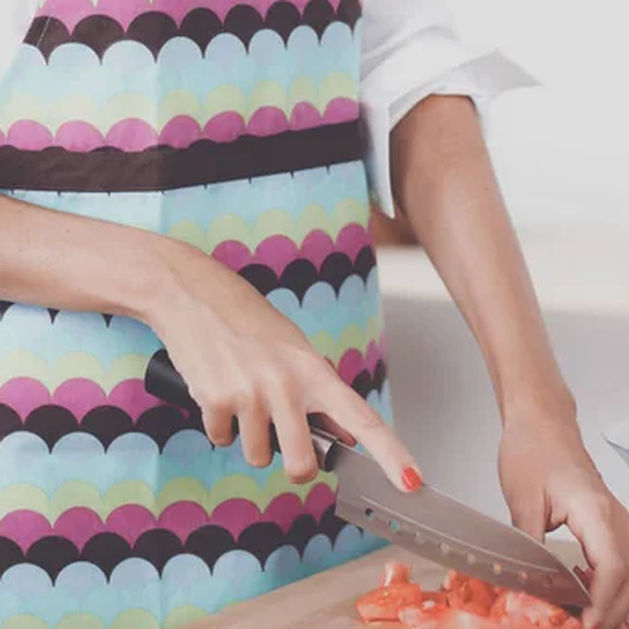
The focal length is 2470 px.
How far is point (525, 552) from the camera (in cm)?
137.2
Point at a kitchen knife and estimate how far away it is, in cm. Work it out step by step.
Position in the image: (420, 516)
Edges: (145, 376), (589, 604)
Size in pixels = sqrt((589 - 145)^2 + (604 - 376)^2) = 499 px
Actual size ≈ 27.6 cm
Depth = focal length * actual size / size in pixels = 2470 * 27.6 / 499 = 136.6 cm
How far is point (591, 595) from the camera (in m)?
1.377
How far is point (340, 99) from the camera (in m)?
1.549
